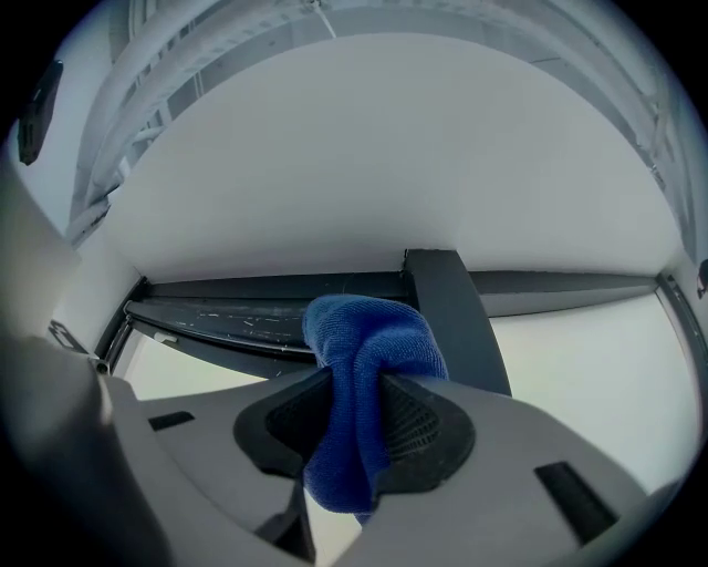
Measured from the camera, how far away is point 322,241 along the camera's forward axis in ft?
0.804

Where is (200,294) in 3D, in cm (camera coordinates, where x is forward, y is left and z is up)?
(30.0, 35.5, -2.6)

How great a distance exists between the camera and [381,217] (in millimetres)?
210

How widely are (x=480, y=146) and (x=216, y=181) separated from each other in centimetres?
33.1

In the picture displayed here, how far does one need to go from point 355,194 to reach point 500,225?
0.214m

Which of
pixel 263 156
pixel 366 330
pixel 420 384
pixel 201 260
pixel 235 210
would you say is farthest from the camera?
pixel 201 260

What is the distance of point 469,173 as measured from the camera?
0.498ft

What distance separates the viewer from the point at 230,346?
20.0cm

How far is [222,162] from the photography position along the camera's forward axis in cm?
15.1

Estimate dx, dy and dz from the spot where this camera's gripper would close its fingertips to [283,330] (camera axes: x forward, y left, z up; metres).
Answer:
(0.079, 0.079, -0.004)

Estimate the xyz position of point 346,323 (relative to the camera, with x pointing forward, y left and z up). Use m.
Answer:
(0.105, 0.006, -0.026)

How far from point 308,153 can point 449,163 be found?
15.8 centimetres

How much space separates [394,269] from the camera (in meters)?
0.278

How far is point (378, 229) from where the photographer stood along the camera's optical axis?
0.224 meters

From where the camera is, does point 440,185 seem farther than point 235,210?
No

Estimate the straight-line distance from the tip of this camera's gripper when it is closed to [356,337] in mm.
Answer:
21

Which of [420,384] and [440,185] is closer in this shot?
[420,384]

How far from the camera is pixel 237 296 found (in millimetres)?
280

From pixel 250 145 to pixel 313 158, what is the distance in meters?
0.079

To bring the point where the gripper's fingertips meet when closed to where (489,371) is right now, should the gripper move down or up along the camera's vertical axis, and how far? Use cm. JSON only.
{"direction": "down", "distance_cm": 2.8}

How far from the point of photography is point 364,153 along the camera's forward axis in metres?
0.152

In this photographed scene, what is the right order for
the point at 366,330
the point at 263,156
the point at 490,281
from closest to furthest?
1. the point at 366,330
2. the point at 263,156
3. the point at 490,281

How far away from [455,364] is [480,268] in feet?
0.683

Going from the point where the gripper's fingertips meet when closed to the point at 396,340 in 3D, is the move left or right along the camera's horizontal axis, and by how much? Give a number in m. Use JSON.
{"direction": "right", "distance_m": 0.031}

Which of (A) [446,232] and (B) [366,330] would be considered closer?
(B) [366,330]

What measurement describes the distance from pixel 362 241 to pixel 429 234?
3.85 inches

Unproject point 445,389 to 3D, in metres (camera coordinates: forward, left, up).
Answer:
(0.065, -0.042, -0.050)
